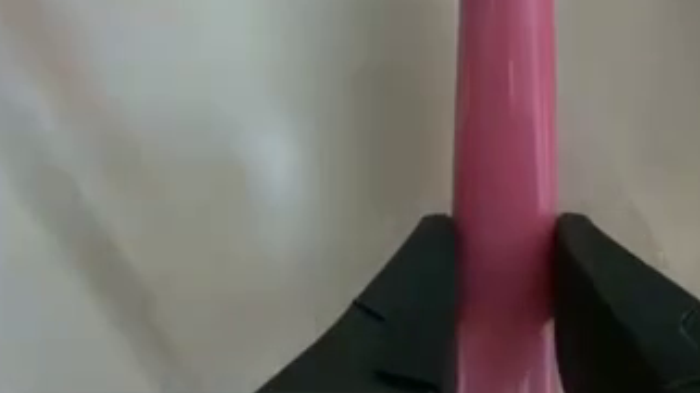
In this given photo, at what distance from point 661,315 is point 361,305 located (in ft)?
0.103

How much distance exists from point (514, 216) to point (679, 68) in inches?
1.95

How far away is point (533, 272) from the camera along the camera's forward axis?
0.322 ft

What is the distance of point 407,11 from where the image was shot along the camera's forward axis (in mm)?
122

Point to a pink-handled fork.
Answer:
[501, 94]

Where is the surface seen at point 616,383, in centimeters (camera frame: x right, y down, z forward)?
(2.8, 1.9, 7.2)

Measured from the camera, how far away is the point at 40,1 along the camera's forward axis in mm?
128

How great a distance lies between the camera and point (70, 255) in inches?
5.25

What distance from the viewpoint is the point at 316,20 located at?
124mm

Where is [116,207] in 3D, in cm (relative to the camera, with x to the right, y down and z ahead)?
(-4.0, 0.2, 13.2)

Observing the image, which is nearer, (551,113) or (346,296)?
(551,113)

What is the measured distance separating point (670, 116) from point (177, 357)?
0.325 ft

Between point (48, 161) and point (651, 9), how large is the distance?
0.361ft

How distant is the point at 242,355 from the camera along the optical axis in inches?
5.25

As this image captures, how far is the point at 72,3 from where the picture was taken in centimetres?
12.7

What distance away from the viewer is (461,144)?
101mm

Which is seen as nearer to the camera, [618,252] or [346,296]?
[618,252]

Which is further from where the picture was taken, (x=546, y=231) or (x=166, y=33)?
(x=166, y=33)
